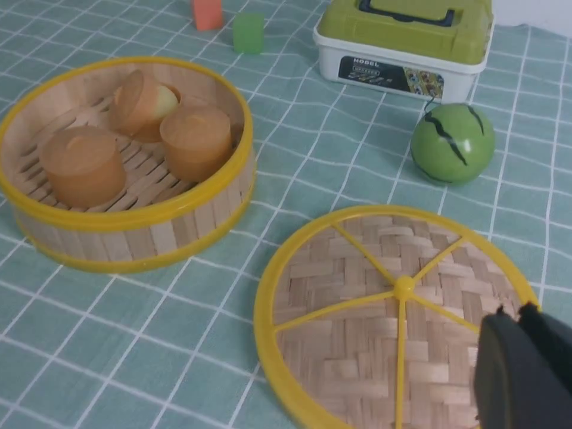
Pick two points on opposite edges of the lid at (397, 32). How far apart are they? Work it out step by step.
Real size ~ 18.0 cm
Edge pixels: (319, 32), (490, 32)
Size in the image = 490 - 319 = 171 px
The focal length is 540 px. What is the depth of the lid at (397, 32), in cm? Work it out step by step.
Distance from the camera = focal length * real size / size in the image = 540 * 18.0 / 171 = 56.8 cm
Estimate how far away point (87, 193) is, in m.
0.459
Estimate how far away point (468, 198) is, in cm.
51.2
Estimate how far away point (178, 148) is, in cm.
46.7
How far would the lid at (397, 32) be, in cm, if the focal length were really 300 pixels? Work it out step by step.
Distance from the camera = focal length * real size / size in the image = 300 * 18.0 / 171 = 31.6 cm
